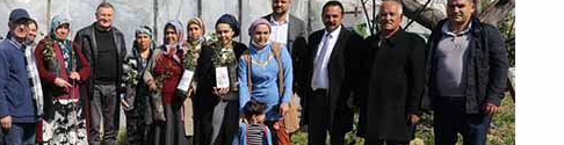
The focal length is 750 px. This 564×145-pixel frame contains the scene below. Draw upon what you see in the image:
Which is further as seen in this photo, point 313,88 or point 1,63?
point 313,88

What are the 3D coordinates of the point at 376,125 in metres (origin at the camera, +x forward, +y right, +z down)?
(5.17, 0.62, 0.36)

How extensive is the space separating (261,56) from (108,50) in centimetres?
124

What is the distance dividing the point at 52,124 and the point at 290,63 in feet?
5.73

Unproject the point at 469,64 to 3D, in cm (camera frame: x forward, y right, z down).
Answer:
(477, 110, -5)

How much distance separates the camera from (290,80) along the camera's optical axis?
533 cm

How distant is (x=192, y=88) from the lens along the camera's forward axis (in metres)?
5.40

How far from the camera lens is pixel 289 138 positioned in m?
5.42

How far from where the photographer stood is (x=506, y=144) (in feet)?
21.2

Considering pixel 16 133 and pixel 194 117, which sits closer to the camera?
pixel 16 133

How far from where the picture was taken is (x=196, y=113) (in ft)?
18.2

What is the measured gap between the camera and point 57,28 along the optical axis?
500cm

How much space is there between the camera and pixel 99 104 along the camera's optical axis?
18.7ft

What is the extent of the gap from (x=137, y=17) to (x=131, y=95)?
112 inches

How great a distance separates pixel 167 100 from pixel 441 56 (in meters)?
1.89

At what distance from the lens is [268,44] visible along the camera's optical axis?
17.3 feet

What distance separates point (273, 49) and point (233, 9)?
4143 mm

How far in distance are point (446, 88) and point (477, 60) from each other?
0.85 ft

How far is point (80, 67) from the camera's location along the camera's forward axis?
5.36m

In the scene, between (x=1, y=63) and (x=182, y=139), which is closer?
(x=1, y=63)

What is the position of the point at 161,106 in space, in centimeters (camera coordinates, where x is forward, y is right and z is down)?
(543, -87, 25)
